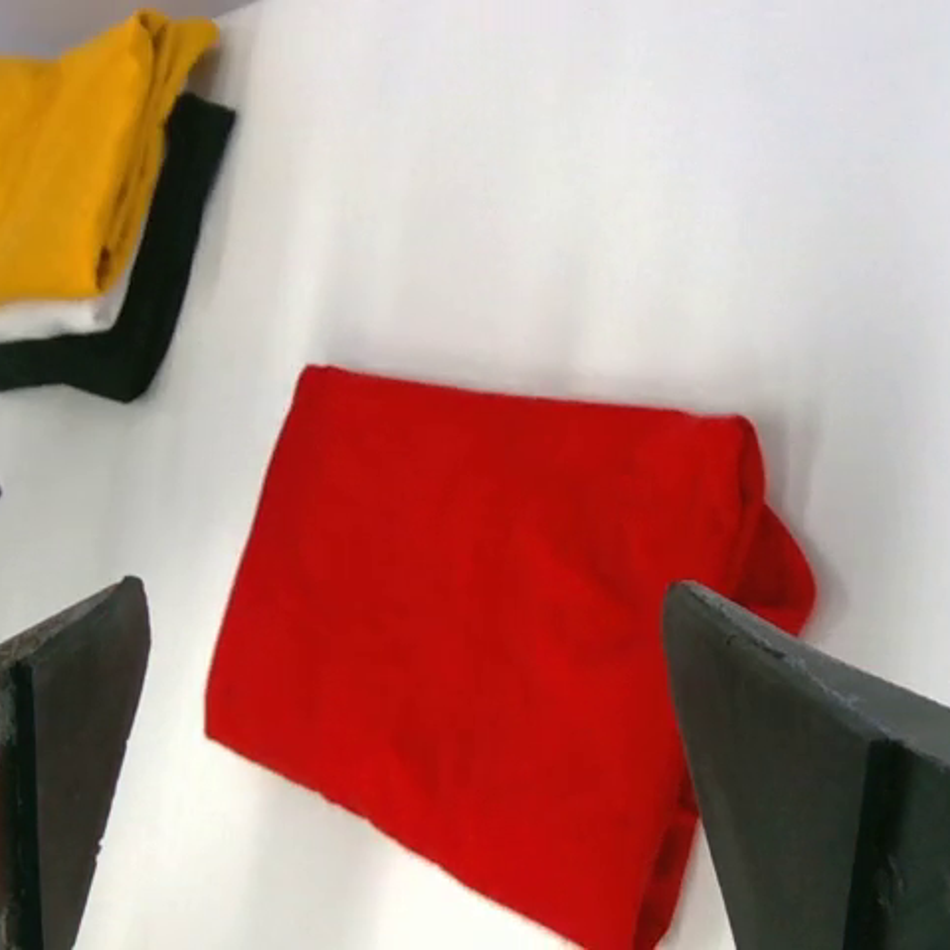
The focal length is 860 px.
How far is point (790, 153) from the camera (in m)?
0.351
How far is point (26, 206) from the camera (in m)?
0.583
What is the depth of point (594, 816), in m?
0.311
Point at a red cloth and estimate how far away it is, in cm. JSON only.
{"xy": [479, 529], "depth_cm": 39.5}
